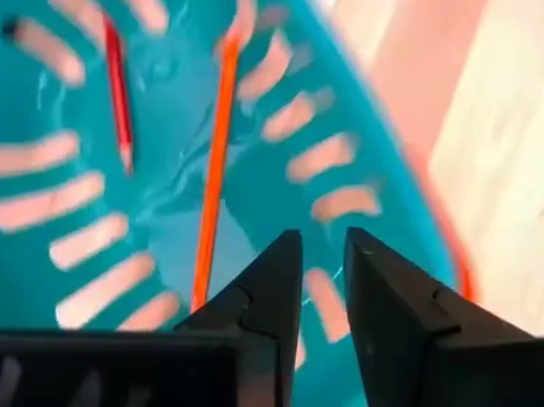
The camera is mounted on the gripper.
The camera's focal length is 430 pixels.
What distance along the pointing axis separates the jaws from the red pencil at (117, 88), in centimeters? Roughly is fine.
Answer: 13
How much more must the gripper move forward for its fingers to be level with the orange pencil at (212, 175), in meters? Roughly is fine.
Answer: 0.12
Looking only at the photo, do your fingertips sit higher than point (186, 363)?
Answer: yes
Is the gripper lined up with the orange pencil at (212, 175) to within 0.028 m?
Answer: no
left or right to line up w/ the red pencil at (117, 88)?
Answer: left
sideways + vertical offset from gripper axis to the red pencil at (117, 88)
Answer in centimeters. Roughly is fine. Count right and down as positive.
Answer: -10, -2
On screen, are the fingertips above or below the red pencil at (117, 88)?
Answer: below
